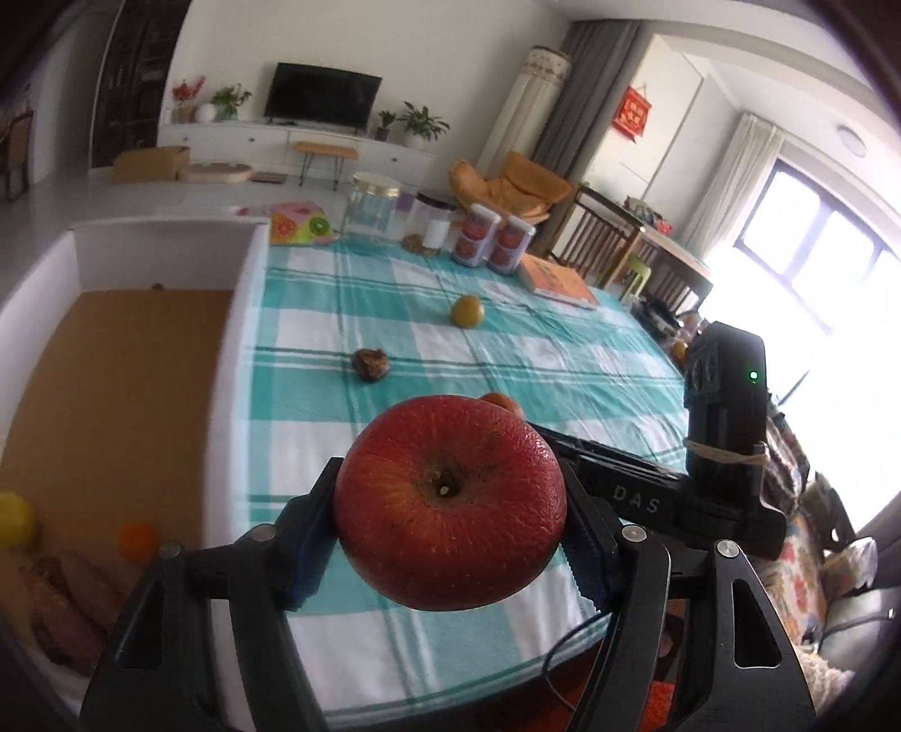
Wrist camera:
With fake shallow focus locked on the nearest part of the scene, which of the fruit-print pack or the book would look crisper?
the fruit-print pack
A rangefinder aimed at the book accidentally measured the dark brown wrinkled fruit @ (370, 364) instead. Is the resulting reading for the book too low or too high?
too low
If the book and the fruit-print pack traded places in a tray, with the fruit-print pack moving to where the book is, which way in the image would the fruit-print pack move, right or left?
right
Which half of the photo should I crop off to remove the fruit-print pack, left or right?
left
